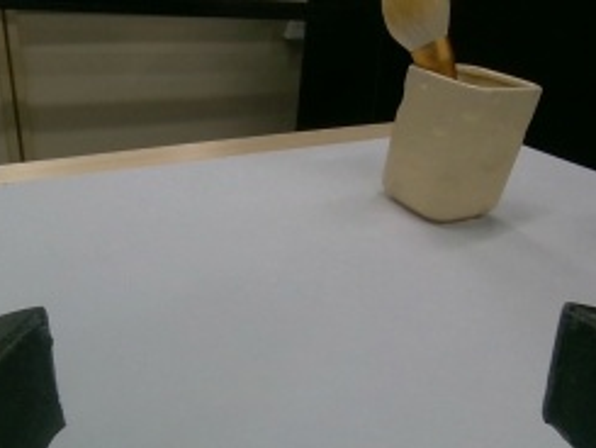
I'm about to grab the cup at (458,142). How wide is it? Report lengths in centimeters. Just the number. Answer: 9.9
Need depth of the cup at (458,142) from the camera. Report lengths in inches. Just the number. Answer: 15.4
